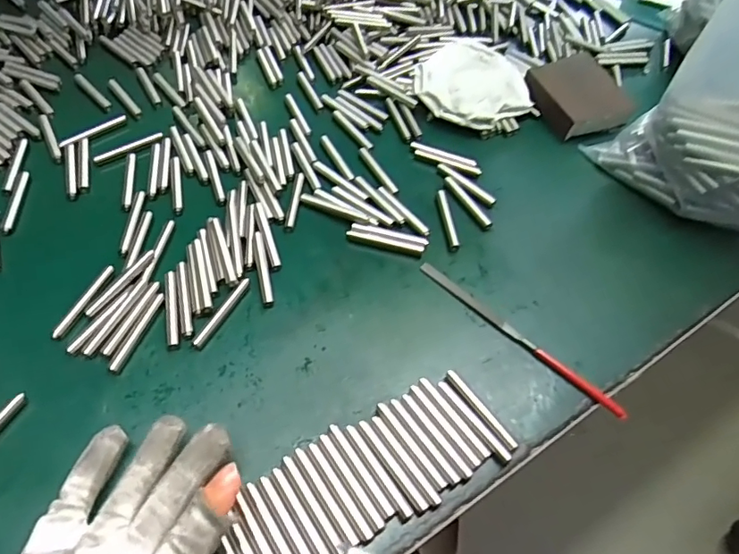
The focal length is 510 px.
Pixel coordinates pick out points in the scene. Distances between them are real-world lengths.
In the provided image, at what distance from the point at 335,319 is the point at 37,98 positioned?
347mm

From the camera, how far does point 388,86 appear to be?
0.492 m

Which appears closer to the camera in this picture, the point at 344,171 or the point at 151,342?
the point at 151,342

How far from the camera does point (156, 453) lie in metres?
0.258

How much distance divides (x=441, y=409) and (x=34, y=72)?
471 mm

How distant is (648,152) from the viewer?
0.431 metres

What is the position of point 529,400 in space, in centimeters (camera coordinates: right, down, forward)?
(10.0, 7.7, 32.4)

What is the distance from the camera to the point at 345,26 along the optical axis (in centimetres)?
54.0

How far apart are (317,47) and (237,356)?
1.172 ft

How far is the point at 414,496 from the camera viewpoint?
0.914 ft

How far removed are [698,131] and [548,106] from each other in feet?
0.440

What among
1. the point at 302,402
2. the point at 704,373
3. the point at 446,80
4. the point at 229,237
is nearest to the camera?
the point at 302,402

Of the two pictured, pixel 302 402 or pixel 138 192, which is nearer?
pixel 302 402

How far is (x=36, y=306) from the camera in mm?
327

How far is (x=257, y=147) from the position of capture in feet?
1.399

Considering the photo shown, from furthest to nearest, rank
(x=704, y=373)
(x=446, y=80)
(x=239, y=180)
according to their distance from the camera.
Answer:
(x=704, y=373) > (x=446, y=80) > (x=239, y=180)

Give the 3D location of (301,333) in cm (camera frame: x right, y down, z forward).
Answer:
(-4.5, 3.8, 33.6)

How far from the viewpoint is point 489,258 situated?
39.7cm

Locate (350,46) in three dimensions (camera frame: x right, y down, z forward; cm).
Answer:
(-2.0, -23.7, 52.6)

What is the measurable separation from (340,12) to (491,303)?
36.1 centimetres

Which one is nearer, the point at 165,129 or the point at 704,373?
the point at 165,129

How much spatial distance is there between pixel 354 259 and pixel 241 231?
0.085 m

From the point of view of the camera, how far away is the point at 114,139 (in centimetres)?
42.5
